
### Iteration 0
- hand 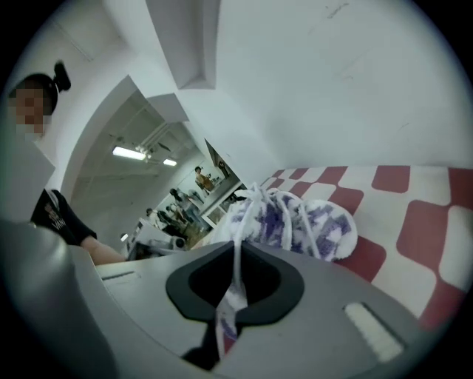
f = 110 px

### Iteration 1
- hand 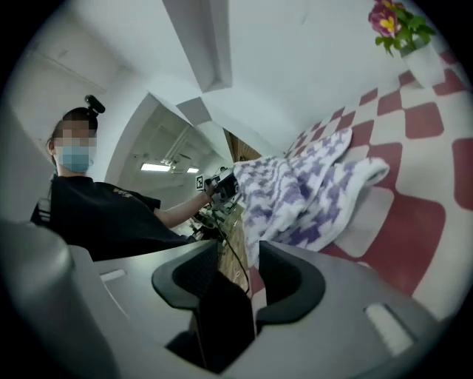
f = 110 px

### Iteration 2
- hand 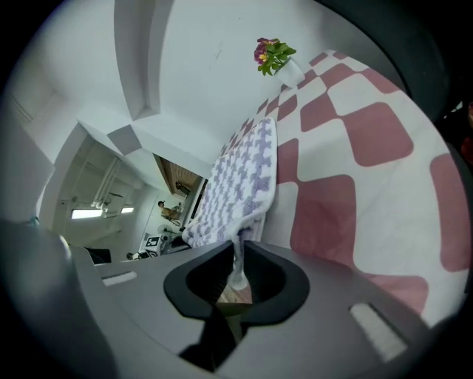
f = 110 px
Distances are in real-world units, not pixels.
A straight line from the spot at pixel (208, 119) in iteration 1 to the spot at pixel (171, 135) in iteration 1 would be 2.559 meters long.
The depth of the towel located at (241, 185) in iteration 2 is 0.245 meters.
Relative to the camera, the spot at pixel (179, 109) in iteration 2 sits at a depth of 0.628 meters.
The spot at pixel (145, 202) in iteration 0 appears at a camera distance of 4.148 meters.
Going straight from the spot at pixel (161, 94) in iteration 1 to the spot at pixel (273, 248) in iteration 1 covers 1.204 meters.
